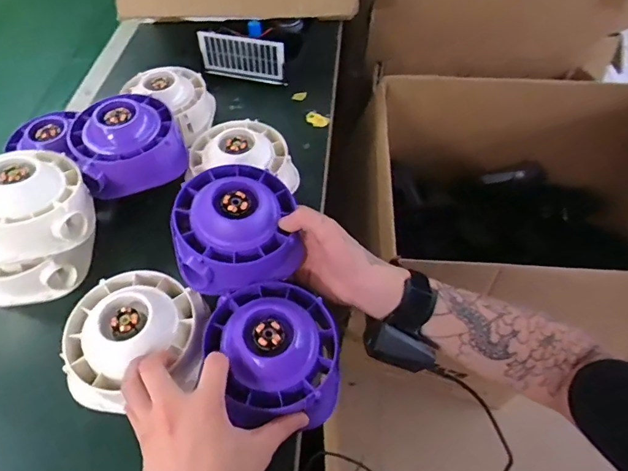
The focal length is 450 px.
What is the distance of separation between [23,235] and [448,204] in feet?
3.176

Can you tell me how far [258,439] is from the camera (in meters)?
0.376

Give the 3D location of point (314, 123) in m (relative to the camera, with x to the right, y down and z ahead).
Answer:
(0.000, -0.174, 0.690)

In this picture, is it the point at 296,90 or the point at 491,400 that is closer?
the point at 491,400

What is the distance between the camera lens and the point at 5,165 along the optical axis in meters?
0.459

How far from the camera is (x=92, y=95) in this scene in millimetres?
706

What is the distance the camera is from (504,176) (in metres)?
1.001

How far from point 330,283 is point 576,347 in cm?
25.8

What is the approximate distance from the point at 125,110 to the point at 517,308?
19.66 inches

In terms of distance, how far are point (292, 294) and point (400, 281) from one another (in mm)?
114

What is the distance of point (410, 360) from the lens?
1.518 feet

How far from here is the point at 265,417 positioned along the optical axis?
1.289ft

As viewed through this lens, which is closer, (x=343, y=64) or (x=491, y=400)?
(x=491, y=400)

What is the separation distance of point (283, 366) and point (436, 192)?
2.805 feet

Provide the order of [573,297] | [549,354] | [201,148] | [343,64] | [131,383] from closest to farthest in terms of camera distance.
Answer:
1. [131,383]
2. [549,354]
3. [201,148]
4. [573,297]
5. [343,64]

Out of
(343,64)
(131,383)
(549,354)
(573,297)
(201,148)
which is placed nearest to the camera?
(131,383)

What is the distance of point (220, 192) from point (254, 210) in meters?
0.039

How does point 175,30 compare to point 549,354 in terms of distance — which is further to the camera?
point 175,30

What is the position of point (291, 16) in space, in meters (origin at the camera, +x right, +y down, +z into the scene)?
(-0.038, -0.362, 0.730)

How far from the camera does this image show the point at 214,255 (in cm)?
44.7

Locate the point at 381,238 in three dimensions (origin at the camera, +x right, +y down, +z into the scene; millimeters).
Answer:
(97, 3, 664)

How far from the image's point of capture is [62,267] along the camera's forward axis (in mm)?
499

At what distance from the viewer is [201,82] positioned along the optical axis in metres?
0.677
